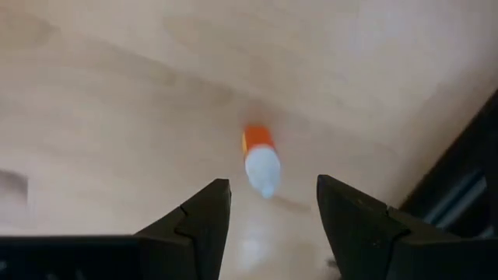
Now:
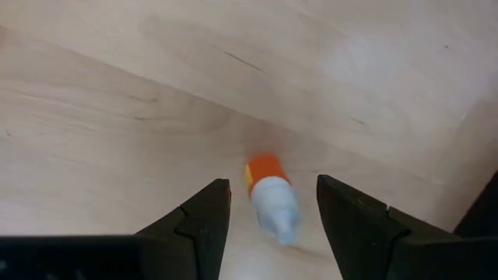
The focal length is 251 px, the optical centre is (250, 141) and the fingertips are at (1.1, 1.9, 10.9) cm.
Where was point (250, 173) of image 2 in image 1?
[245, 142]
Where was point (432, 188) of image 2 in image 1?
[396, 157]
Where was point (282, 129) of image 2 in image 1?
[273, 105]
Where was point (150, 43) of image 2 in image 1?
[164, 36]
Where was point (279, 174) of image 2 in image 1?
[267, 143]
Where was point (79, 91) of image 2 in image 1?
[106, 73]
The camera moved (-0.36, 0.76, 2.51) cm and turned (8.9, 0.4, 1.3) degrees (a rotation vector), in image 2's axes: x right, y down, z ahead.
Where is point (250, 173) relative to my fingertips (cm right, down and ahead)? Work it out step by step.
In image 1: (245, 142)
Lens distortion: small
Without the rotation = (245, 142) rotated by (-8.9, -0.4, -1.3) degrees = (244, 181)
Disparity in y = 181 - 173 = 8 px, too small to triangulate
Estimated depth ~ 10.8 cm
Right of the camera = (x - centre x) * depth / focal length = (250 - 250) * 10.8 / 251 = 0.0 cm
Down from the camera = (y - centre y) * depth / focal length = (173 - 141) * 10.8 / 251 = 1.4 cm
Offset = (right, down, depth) - fingertips = (0.0, 1.4, 10.8) - (1.1, 1.9, 10.9) = (-1.1, -0.5, -0.1) cm
Between the fingers? yes
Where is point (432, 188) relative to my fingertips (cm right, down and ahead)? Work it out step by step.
In image 1: (396, 157)
Lens distortion: small
Without the rotation = (396, 157) rotated by (-8.9, -0.4, -1.3) degrees = (398, 193)
Disparity in x = 398 - 432 = -34 px
Pixels from centre = 398 - 250 = 148 px
Depth = (focal length * move right - pixels from centre * move ahead) / disparity = (251 * (-0.36) - 148 * 2.51) / (-34) = (-90.36 - 371.48) / (-34) = -461.84 / (-34) = 13.6 cm
Right of the camera = (x - centre x) * depth / focal length = (432 - 250) * 13.6 / 251 = 9.9 cm
Down from the camera = (y - centre y) * depth / focal length = (188 - 141) * 13.6 / 251 = 2.5 cm
Offset = (right, down, depth) - fingertips = (9.9, 2.5, 13.6) - (1.1, 1.9, 10.9) = (8.8, 0.6, 2.7) cm
Between the fingers? no
